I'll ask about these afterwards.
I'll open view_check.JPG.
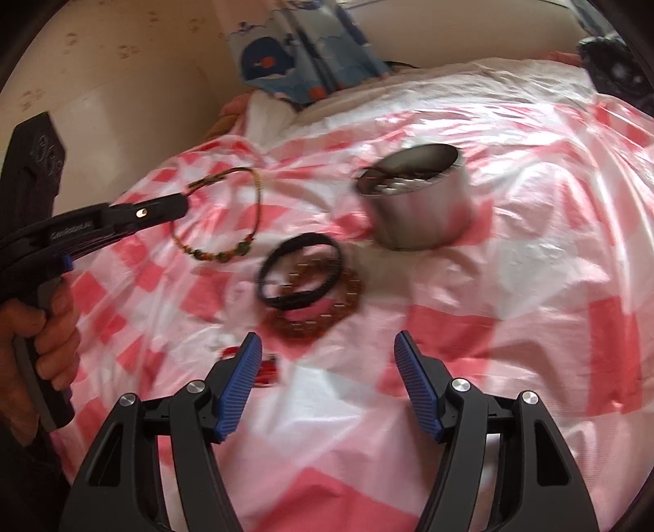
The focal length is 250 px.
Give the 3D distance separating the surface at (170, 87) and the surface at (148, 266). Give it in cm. ~103.3cm
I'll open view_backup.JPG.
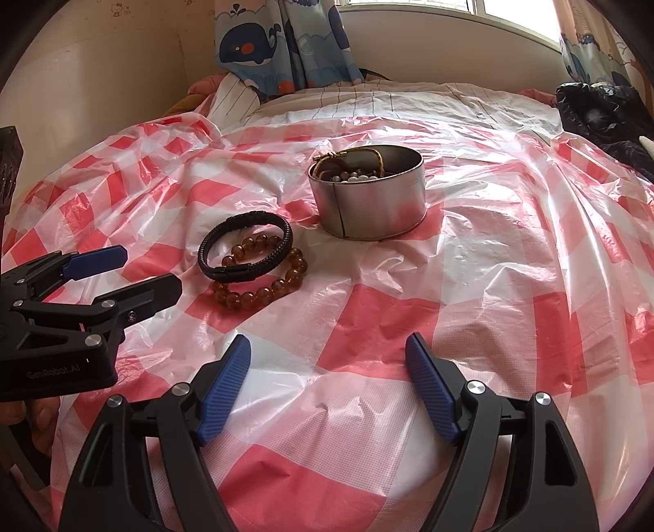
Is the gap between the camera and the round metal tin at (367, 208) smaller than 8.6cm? No
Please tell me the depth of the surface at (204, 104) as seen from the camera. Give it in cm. ~55.1cm
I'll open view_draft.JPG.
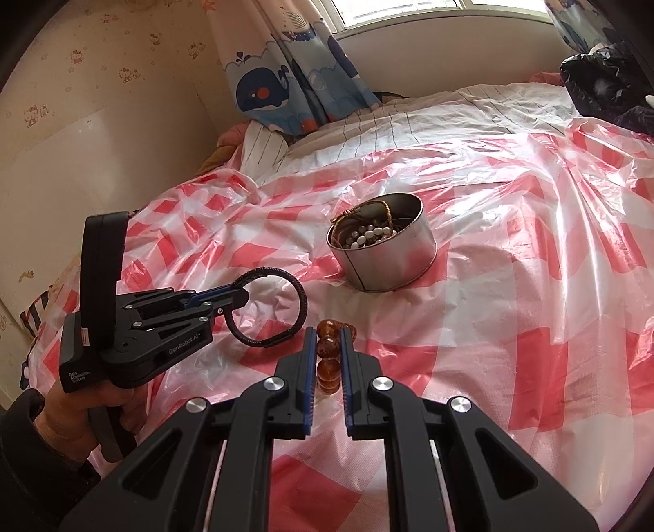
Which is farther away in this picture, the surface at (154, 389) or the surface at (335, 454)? The surface at (154, 389)
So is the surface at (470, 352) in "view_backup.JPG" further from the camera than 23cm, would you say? No
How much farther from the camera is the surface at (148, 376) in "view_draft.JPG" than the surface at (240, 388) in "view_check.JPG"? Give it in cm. 2.2cm
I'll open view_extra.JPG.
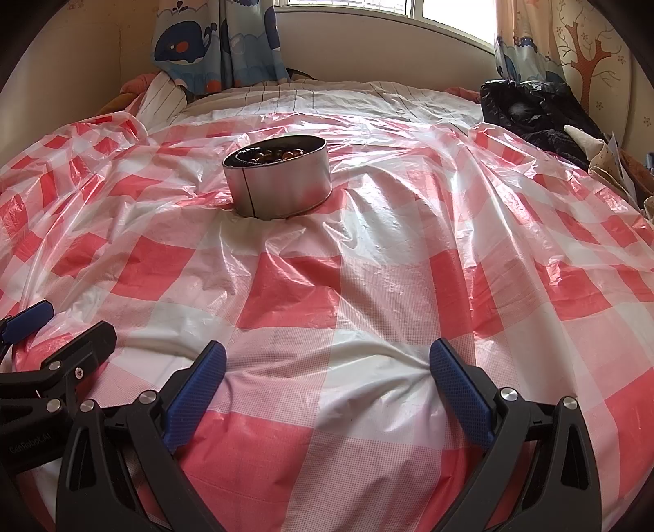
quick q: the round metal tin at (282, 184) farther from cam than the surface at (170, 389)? Yes
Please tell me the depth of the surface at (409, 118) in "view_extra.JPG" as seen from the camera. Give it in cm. ~55.1cm
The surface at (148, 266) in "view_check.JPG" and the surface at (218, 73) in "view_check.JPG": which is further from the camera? The surface at (218, 73) in "view_check.JPG"
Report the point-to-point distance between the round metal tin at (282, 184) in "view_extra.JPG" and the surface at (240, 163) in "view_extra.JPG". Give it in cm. ~5.4cm
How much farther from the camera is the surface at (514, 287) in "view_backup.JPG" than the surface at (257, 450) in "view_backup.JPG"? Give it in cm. ~4.1cm
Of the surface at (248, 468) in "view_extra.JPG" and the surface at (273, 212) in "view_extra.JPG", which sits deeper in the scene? The surface at (273, 212) in "view_extra.JPG"
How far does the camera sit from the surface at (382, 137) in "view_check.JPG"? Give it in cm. ~34.3cm
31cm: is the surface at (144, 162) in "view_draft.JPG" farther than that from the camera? Yes
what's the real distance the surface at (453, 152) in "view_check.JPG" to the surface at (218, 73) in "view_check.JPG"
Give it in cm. ~133.1cm
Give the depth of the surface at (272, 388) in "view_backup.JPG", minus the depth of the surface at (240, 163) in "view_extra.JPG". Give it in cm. -9.0cm
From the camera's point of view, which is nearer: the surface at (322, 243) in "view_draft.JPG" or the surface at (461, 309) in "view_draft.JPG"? The surface at (461, 309) in "view_draft.JPG"
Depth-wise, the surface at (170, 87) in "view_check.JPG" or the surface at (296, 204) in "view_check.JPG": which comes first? The surface at (296, 204) in "view_check.JPG"
